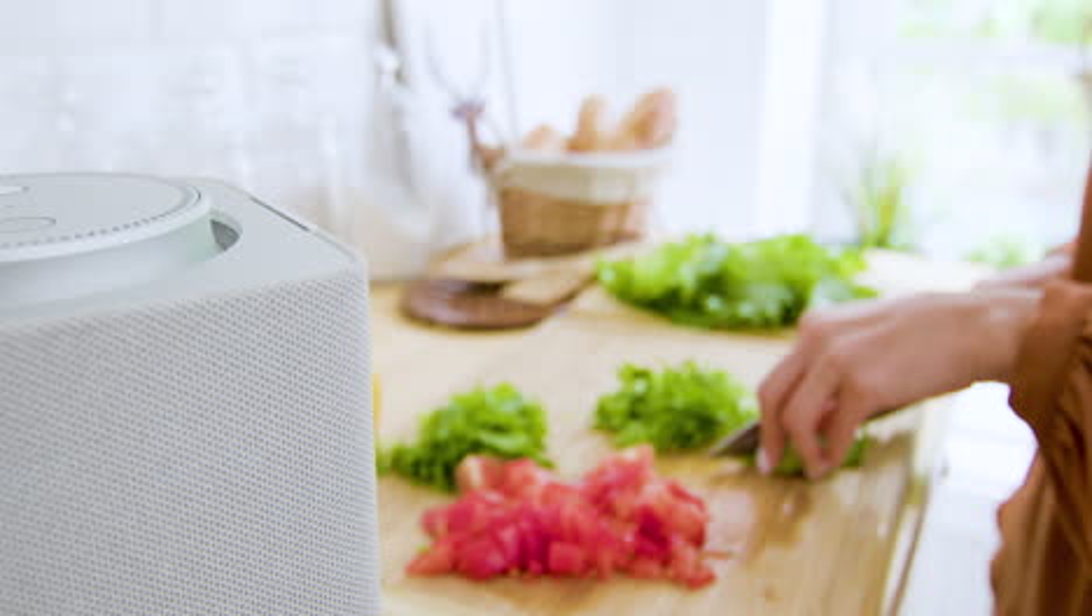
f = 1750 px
Q1. Looking at this photo, is the wicker basket at (572, 199) or the diced tomato at (568, 523) farther from where the picture was taken?
A1. The wicker basket

Q2. What's the real length of the diced tomato at (568, 523), longest dimension, in meters? Roughly is fine.
A2. ~0.2 meters

Q3. If you measured straight from the leafy green vegetable at (736, 281) to the wicker basket at (572, 199) with a ruler, what would you get, in meters? Roughly is fine.
A3. ~0.2 meters

